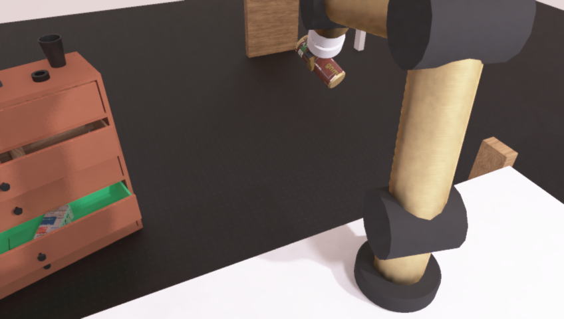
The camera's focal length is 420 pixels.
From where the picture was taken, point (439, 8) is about forty-one centimetres away.
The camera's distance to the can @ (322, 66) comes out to ninety-nine centimetres.
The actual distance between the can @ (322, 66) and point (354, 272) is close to fifty centimetres.
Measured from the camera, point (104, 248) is one hundred eighty-one centimetres away.
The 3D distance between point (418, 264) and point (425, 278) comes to six centimetres.
